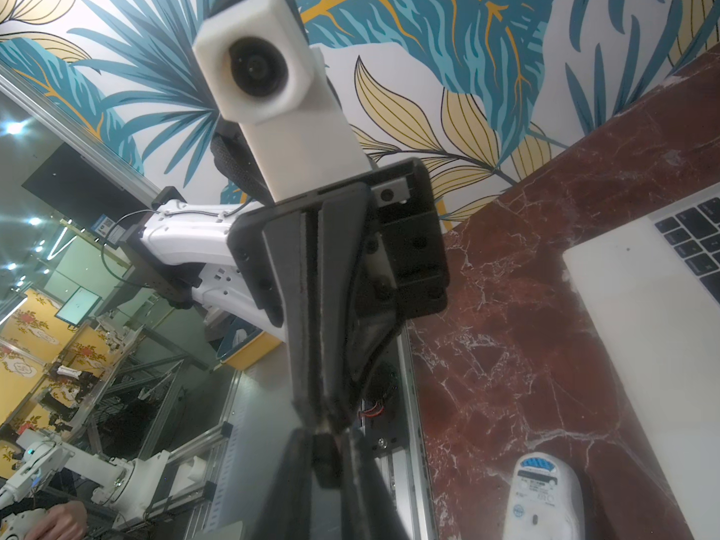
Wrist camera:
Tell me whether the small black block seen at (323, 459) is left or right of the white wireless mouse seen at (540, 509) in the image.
Left.

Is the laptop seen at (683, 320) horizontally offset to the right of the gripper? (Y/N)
Y.

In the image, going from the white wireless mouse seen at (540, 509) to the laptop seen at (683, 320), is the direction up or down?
Up.

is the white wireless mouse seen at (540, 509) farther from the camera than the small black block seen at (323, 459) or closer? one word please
Farther.

